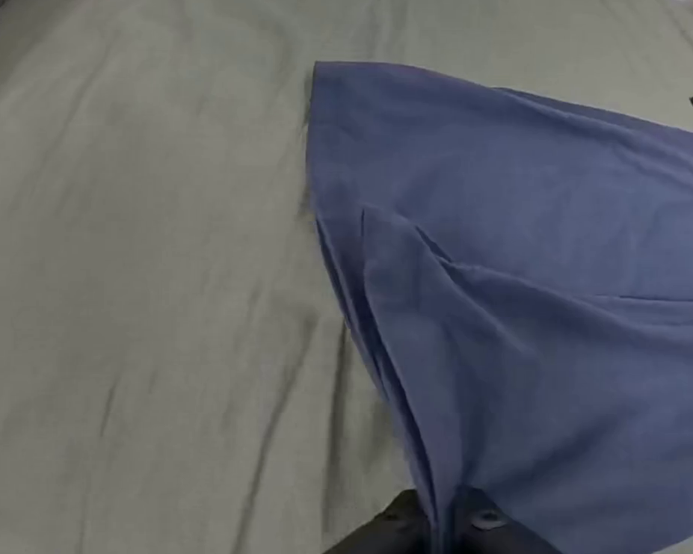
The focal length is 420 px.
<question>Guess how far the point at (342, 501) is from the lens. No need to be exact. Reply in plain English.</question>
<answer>About 7 inches.</answer>
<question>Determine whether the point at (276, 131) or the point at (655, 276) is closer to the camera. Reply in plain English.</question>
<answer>The point at (655, 276), by the look of it.</answer>
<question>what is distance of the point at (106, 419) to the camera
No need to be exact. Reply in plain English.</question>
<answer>It's roughly 7 inches from the lens.</answer>
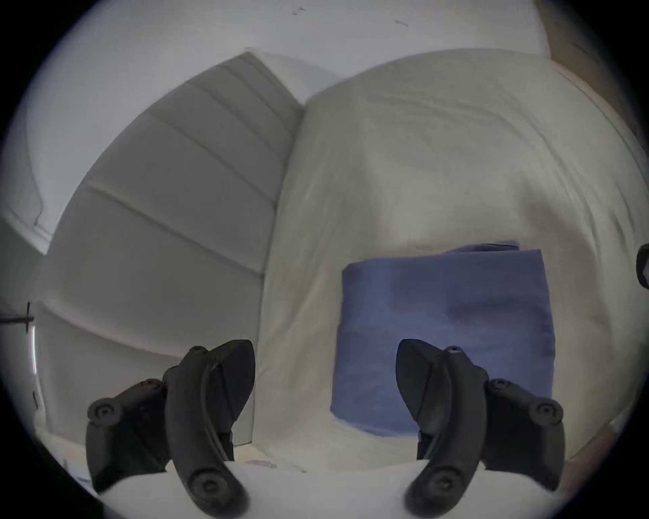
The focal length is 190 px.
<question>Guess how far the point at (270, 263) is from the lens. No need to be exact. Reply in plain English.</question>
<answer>About 13 inches.</answer>
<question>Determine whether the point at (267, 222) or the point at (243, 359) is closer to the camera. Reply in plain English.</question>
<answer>The point at (243, 359), by the look of it.</answer>
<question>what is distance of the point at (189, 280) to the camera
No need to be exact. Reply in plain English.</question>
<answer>It's roughly 9 inches from the lens.</answer>
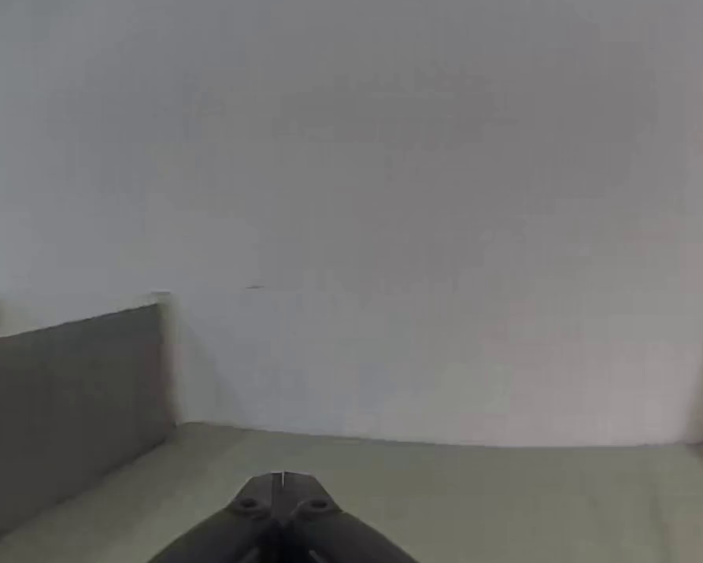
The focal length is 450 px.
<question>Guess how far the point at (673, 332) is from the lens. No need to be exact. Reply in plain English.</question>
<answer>About 36 inches.</answer>
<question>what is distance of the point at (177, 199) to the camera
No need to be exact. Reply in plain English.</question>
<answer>It's roughly 46 inches from the lens.</answer>
